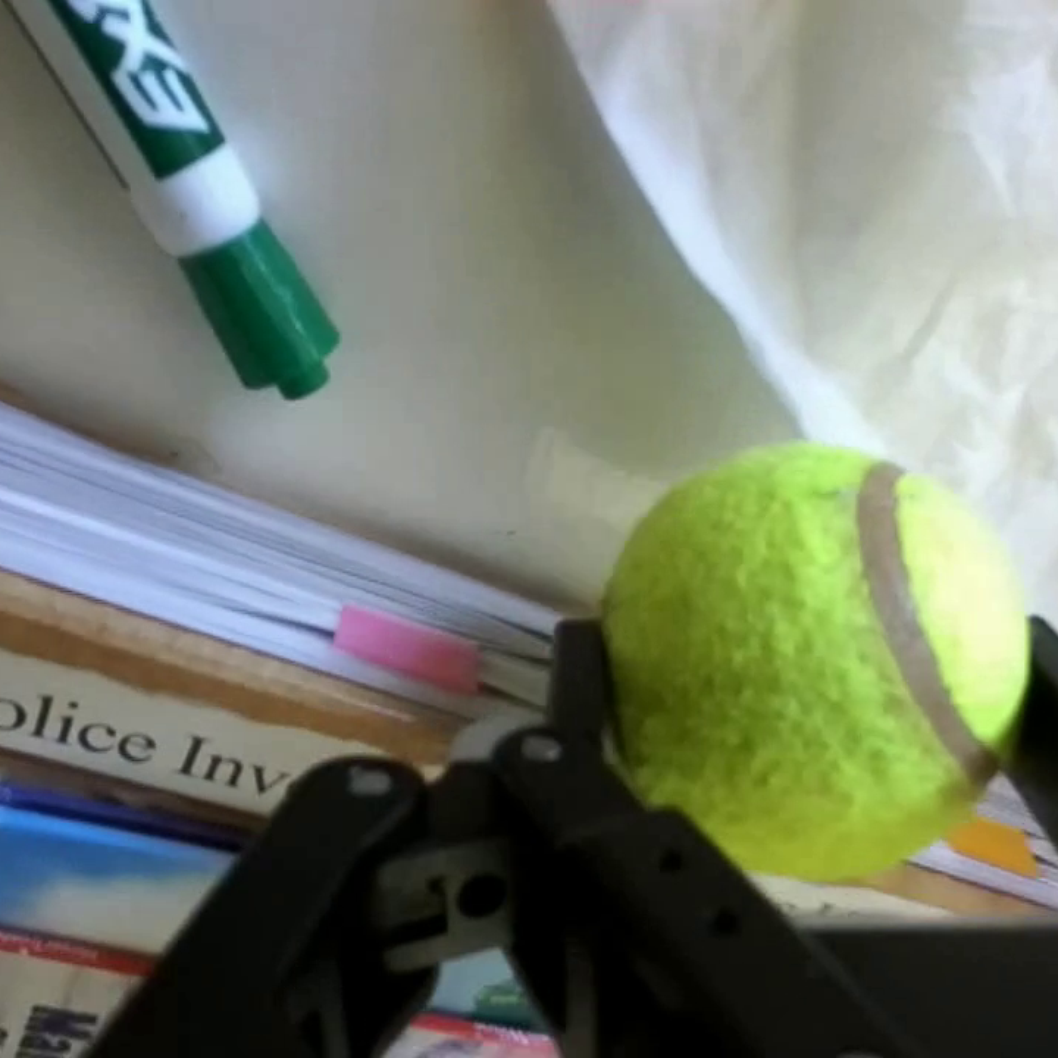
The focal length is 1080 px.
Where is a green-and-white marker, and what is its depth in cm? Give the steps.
Pixel: (108, 49)
Opposite edges: (136, 211), (233, 152)
Span in the image = sqrt((233 - 136)**2 + (211 - 152)**2) = 114 px
Physical span ~ 1.7 cm
Depth = focal length * physical span / span in the image = 1080 * 1.7 / 114 = 16.1 cm
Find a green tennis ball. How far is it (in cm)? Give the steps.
Pixel: (813, 607)
Opposite edges: (792, 444), (847, 877)
Span in the image = sqrt((847 - 792)**2 + (877 - 444)**2) = 436 px
Physical span ~ 5.9 cm
Depth = focal length * physical span / span in the image = 1080 * 5.9 / 436 = 14.6 cm
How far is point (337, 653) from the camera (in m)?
0.18
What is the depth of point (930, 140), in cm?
17.1
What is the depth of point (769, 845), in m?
0.14
